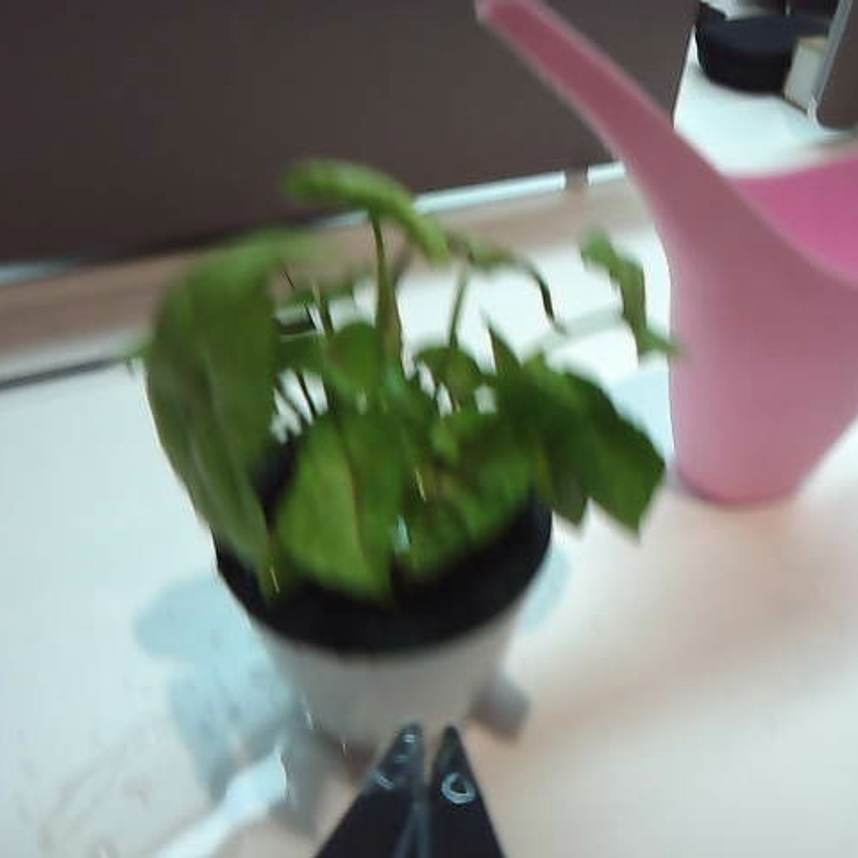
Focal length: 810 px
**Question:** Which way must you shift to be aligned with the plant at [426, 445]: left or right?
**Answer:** Left.

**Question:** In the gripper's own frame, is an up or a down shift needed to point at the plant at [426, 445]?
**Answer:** Down.

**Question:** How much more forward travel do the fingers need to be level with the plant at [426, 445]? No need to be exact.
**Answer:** 15cm.

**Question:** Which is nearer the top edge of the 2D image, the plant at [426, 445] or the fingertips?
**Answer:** The plant at [426, 445].

